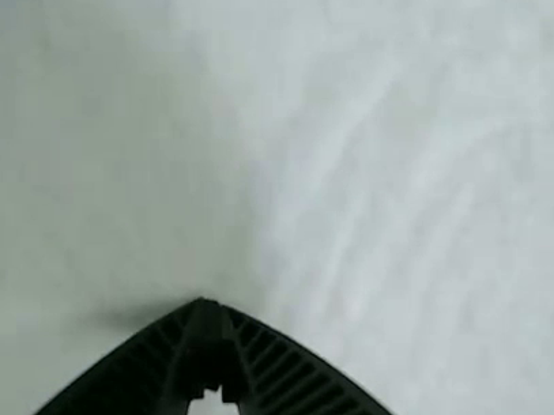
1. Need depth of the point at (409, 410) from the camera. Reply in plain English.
From the lens, the point at (409, 410) is about 12.9 centimeters away.
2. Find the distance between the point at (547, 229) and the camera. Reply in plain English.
Measured from the camera, the point at (547, 229) is 12.3 centimeters away.
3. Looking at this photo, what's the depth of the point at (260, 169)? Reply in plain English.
The point at (260, 169) has a depth from the camera of 11.9 centimeters.
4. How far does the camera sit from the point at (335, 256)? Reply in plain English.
The camera sees the point at (335, 256) at a depth of 12.2 centimeters.
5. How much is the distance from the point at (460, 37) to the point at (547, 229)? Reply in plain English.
The Euclidean distance from the point at (460, 37) to the point at (547, 229) measures 4.1 centimeters.
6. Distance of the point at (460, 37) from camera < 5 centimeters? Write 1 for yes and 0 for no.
0
